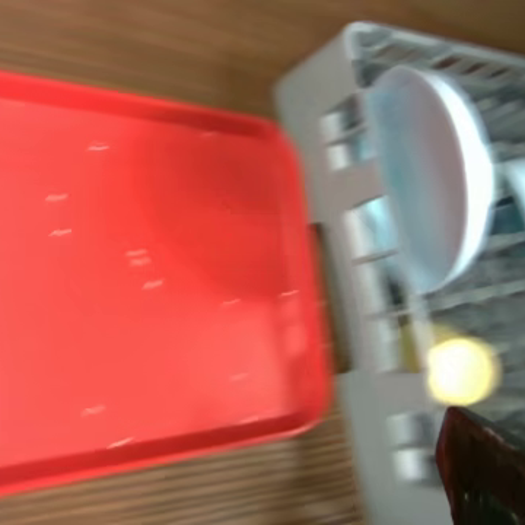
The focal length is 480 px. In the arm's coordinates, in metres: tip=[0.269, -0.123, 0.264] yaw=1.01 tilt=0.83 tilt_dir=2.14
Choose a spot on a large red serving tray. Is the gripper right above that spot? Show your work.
Large red serving tray: at (47, 247)
Spot straight below the gripper: (44, 404)
Error right in the picture ≈ -0.010 m
Error up in the picture ≈ 0.115 m
Picture right, in the arm's axes = (cos(yaw), sin(yaw)) = (cos(1.01), sin(1.01)) = (0.532, 0.847)
Picture up, in the arm's axes = (-sin(yaw), cos(yaw)) = (-0.847, 0.532)
Move = error right * picture right + error up * picture up = -0.010 * (0.532, 0.847) + 0.115 * (-0.847, 0.532) = (-0.103, 0.053) m
Goal = tip + move = (0.269, -0.123) + (-0.103, 0.053) = (0.166, -0.070) m
Length of the move = sqrt((-0.103)^2 + 0.053^2) = 0.116 m
Lined up (within 0.02 m)? 0.116 >= 0.02, so no
